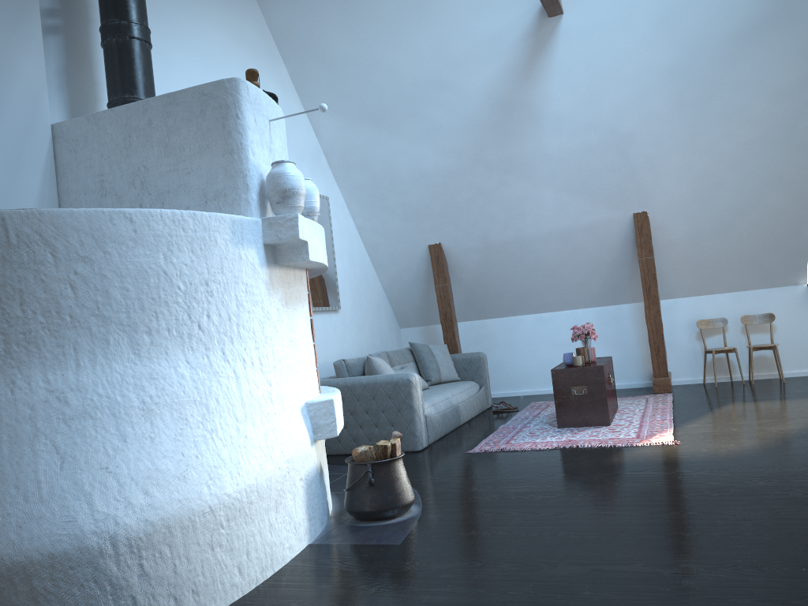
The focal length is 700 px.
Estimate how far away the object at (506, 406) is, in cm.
729.8
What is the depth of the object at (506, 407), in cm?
713.9
